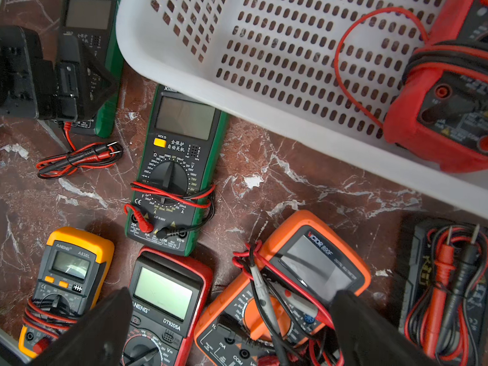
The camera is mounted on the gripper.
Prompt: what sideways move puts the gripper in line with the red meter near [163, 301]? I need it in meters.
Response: 0.073 meters to the left.

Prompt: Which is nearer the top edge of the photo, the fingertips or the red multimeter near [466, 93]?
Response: The red multimeter near [466, 93].

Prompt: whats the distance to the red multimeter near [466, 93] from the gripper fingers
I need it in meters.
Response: 0.206 meters.

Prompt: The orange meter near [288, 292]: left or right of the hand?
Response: Right.

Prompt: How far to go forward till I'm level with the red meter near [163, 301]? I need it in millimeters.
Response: 86 millimeters.

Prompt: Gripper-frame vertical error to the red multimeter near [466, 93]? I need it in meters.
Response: 0.069 meters up.

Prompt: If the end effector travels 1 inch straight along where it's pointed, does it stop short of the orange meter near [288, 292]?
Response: Yes.

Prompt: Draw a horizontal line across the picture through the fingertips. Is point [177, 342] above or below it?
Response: Below.

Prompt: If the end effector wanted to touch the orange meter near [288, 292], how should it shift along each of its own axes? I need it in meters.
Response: 0.048 meters to the right / 0.075 meters down / 0.059 meters forward.

